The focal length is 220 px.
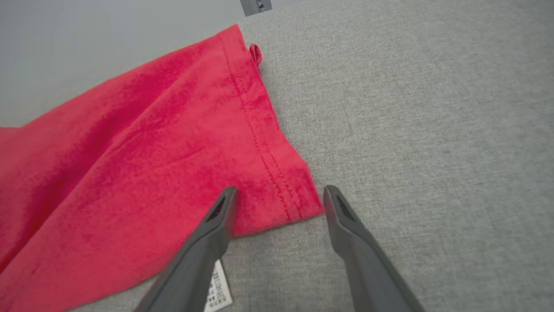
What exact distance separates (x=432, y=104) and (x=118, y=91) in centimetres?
20.2

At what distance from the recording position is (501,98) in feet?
0.37

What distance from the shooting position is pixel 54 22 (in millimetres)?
509

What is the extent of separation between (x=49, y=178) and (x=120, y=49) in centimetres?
59.1

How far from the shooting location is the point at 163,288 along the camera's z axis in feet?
0.18

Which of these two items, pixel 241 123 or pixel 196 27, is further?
pixel 196 27

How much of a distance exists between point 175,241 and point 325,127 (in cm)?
10.3

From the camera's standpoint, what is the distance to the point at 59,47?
1.826 ft

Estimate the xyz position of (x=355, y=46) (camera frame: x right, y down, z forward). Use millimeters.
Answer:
(59, -83, 168)

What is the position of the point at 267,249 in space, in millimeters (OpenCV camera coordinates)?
(-4, 44, 97)

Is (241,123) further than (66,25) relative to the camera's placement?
No

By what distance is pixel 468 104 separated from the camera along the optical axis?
116 mm

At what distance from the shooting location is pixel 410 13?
17.9 centimetres

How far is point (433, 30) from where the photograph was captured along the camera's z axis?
15.9cm

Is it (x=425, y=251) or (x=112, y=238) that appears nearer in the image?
(x=425, y=251)

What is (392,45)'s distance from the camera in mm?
159

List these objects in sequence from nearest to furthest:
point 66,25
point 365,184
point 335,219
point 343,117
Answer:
point 335,219
point 365,184
point 343,117
point 66,25

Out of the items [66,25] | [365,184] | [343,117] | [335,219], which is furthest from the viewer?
[66,25]

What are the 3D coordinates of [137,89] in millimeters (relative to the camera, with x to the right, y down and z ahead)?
(-98, -47, 154)

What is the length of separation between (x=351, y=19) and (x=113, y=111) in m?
0.20

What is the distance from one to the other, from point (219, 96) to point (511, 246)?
0.17 metres

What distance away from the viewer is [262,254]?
9.6 cm
